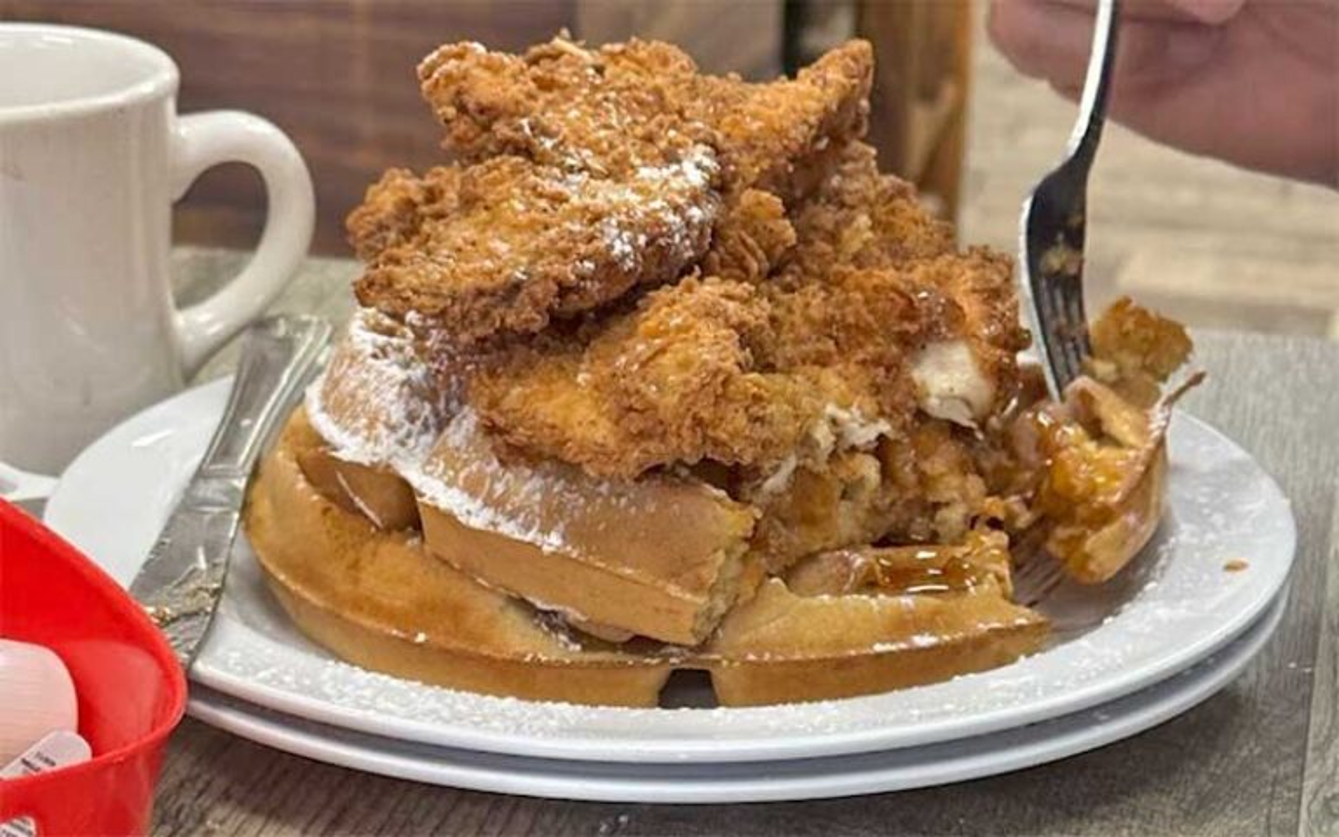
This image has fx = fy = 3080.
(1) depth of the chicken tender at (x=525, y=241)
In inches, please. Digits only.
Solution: 25.7
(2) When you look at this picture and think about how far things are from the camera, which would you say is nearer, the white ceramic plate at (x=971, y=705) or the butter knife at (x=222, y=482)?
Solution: white ceramic plate
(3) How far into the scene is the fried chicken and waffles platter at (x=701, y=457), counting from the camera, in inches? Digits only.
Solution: 25.1
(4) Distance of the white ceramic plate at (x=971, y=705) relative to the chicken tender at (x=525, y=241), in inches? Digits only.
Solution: 5.3
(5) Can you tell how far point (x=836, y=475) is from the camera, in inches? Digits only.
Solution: 26.4
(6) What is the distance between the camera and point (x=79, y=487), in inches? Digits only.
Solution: 28.8
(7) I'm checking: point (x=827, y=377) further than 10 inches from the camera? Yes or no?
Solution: yes
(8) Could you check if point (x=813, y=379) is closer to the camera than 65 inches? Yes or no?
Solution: yes
